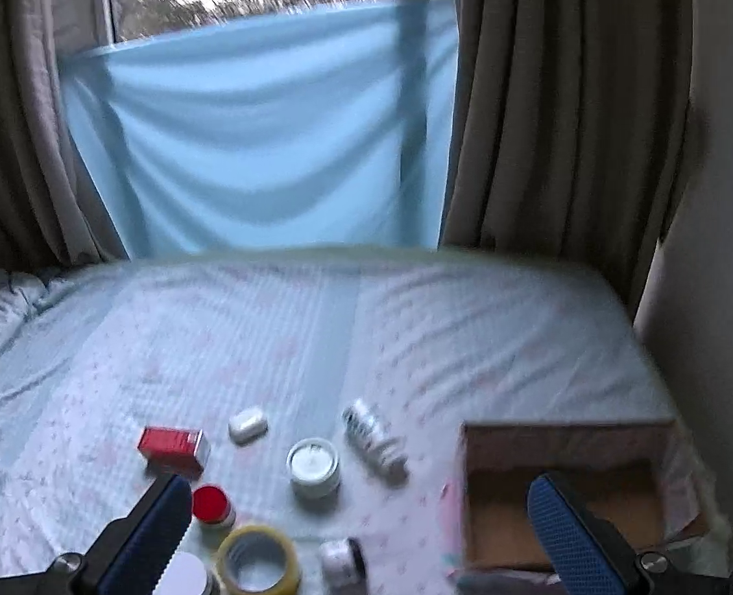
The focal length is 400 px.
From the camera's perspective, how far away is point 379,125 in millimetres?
1000

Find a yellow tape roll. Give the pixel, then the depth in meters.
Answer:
[259, 564], 0.381 meters

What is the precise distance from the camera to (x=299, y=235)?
3.906 ft

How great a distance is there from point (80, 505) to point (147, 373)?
0.914ft

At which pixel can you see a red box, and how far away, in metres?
(171, 443), 0.483 metres

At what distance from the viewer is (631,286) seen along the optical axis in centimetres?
86.0

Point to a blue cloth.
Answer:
[259,135]

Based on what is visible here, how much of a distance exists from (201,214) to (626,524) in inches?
50.97

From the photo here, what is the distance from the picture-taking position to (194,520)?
42.5 centimetres

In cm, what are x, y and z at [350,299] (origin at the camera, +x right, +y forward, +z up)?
(-3.1, 77.8, -0.4)

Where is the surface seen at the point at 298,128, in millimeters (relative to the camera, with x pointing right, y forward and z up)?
(-181, 1014, 472)

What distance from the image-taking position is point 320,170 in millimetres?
1079

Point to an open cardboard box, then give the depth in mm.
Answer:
(624, 505), 390 mm

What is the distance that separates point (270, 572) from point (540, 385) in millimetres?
479

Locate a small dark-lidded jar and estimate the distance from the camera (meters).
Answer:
[342, 564], 0.349 meters

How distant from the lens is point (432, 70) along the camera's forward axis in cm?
90.6

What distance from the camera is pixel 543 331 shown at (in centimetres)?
68.0

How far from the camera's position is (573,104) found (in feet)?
2.382

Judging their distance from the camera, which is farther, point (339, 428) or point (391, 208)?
point (391, 208)

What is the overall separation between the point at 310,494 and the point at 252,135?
0.948 m

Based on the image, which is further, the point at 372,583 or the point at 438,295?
the point at 438,295

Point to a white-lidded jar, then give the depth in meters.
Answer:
(188, 583), 0.320 meters

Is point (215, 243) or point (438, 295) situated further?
point (215, 243)
